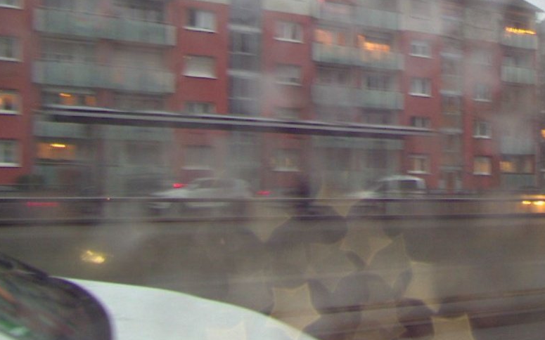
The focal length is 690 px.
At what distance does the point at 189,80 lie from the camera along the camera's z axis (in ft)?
136

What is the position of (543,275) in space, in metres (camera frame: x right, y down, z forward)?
(2.54, 0.95, 6.25)

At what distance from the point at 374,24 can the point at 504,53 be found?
14.1m

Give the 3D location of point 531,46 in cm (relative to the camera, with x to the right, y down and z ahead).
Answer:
(2033, -934, 5216)

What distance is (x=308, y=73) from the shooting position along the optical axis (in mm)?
44386

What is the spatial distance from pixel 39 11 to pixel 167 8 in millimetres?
6755

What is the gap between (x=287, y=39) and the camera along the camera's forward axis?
43.8m

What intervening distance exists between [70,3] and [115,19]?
111 inches

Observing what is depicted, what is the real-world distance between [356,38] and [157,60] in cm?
1318

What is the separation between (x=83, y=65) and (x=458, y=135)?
26.2 meters

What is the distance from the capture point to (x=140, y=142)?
1629 inches

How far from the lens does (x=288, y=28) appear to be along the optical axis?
46.6 metres

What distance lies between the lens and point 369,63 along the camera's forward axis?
47.1m

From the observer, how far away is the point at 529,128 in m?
52.1

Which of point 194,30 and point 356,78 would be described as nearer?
point 194,30

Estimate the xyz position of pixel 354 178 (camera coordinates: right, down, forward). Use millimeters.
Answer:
(2333, 239, 19529)

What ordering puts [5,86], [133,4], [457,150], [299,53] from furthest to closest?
[457,150]
[299,53]
[133,4]
[5,86]

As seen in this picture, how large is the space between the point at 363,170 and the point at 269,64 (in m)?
24.5

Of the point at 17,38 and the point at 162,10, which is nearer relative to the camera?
the point at 17,38

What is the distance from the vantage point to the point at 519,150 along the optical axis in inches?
2078

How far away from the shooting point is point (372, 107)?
47.4 metres

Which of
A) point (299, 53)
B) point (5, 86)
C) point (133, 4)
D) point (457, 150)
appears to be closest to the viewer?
point (5, 86)
